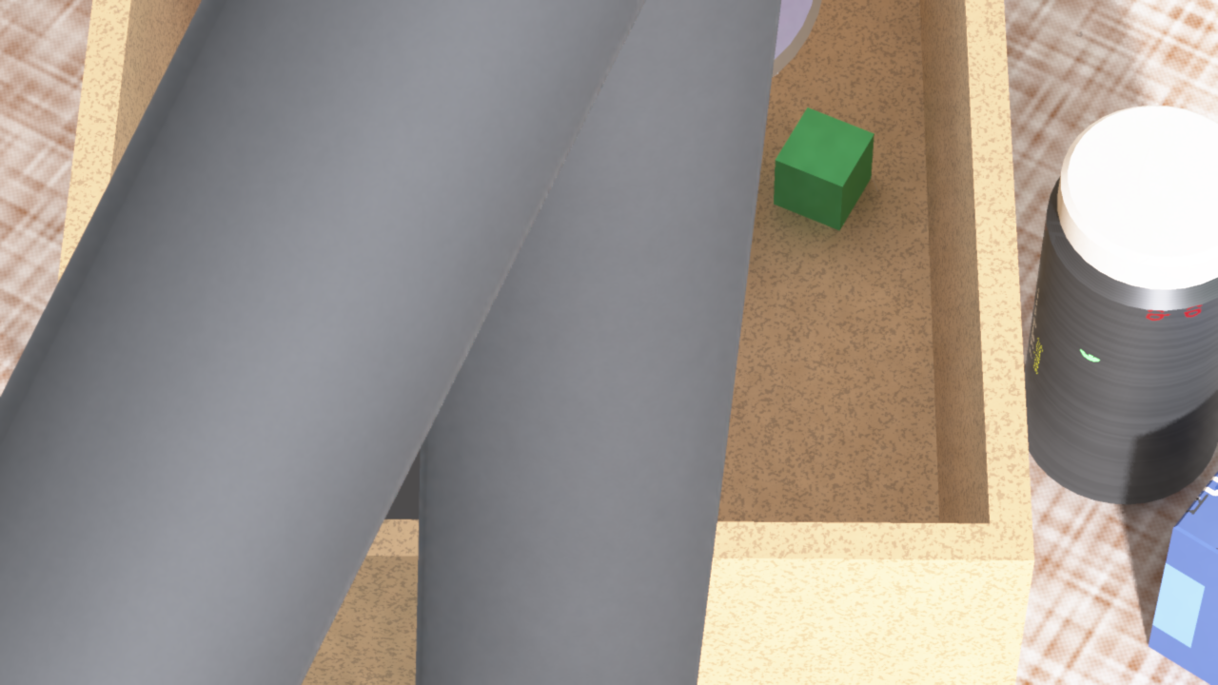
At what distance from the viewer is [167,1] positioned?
1.130 m

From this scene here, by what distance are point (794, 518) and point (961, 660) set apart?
16.7 centimetres

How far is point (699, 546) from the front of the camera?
2.265 feet

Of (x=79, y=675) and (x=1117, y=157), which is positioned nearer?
(x=79, y=675)

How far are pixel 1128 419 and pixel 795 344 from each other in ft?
0.414

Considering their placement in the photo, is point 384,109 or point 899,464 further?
point 899,464

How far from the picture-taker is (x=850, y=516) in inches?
45.30

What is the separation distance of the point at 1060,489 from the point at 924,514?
4.5cm

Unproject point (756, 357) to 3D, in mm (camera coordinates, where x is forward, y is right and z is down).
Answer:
(1185, 47, 5)

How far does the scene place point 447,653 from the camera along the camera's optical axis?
712 millimetres

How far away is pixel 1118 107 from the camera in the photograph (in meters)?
1.243

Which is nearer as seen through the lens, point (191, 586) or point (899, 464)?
point (191, 586)

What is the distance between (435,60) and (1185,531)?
59.8 centimetres

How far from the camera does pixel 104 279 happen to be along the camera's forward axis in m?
0.514

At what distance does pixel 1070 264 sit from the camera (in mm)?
1069

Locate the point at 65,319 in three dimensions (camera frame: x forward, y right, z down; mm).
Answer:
(516, -76, -3)

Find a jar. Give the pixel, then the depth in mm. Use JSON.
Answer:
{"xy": [1129, 310], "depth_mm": 1063}

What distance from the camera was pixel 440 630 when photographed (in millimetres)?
710
